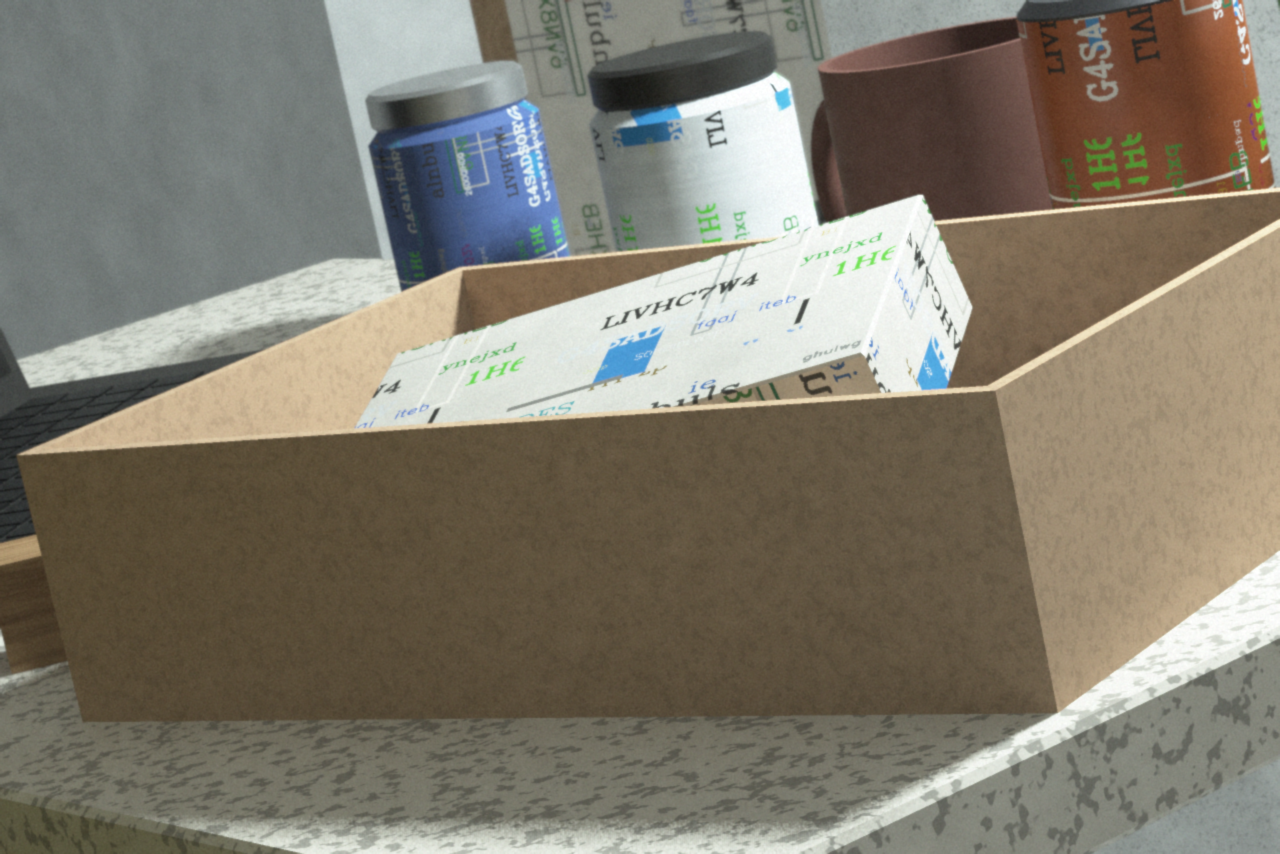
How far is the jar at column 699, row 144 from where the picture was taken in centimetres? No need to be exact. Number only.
139
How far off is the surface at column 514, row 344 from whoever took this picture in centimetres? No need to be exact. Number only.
103
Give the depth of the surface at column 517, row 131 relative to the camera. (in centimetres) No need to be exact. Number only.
149
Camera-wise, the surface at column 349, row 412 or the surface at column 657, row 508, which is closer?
surface at column 657, row 508
